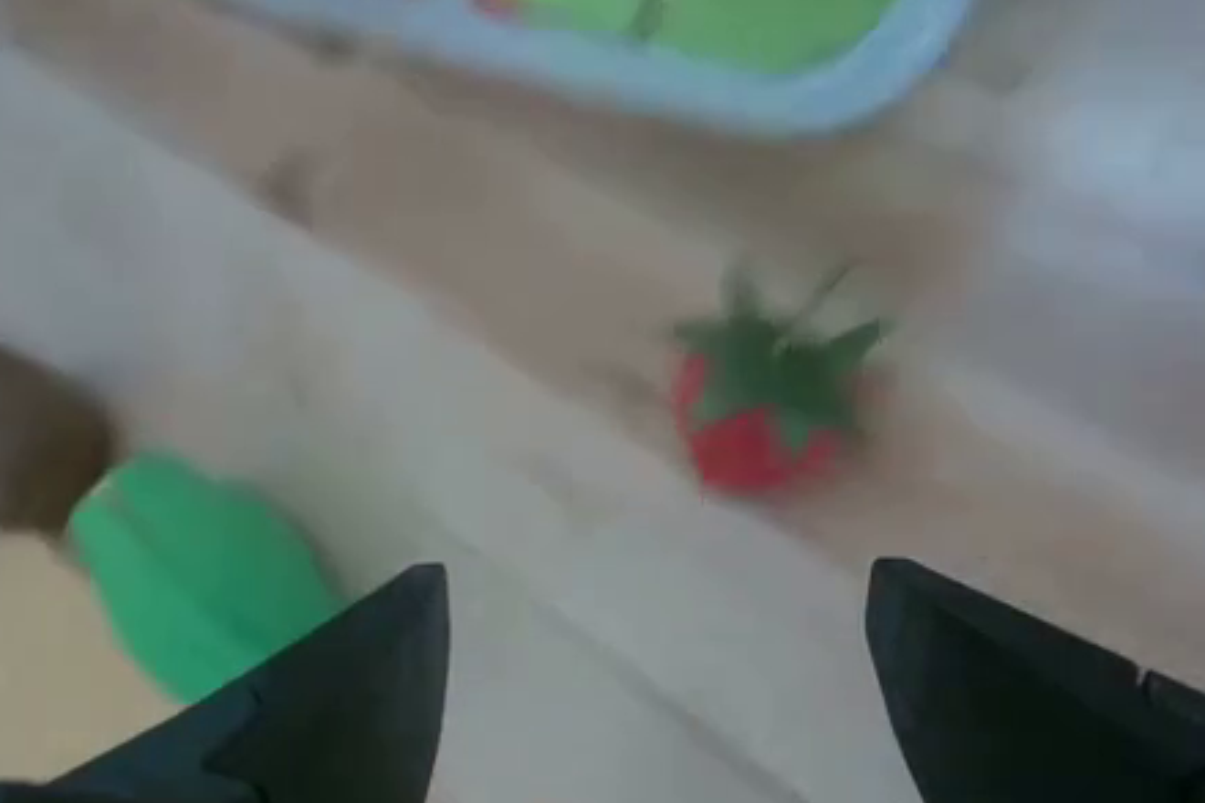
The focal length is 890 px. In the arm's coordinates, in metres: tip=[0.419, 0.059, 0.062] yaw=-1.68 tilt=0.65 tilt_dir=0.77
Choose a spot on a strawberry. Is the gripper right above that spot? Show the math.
Strawberry: pixel (765, 396)
Going straight down, the gripper lands at: (825, 547)
Error right in the image ≈ -0.003 m
Error up in the image ≈ 0.028 m
Image right, in the arm's axes = (cos(yaw), sin(yaw)) = (cos(-1.68), sin(-1.68)) = (-0.109, -0.994)
Image up, in the arm's axes = (-sin(yaw), cos(yaw)) = (0.994, -0.109)
Move = error right × image right + error up × image up = -0.003 × (-0.109, -0.994) + 0.028 × (0.994, -0.109) = (0.028, 0.000) m
Target = tip + move = (0.419, 0.059) + (0.028, 0.000) = (0.447, 0.059) m
Length of the move = √(0.028² + 0.000²) = 0.028 m
Lined up (within 0.02 m)? 0.028 ≥ 0.02, so no
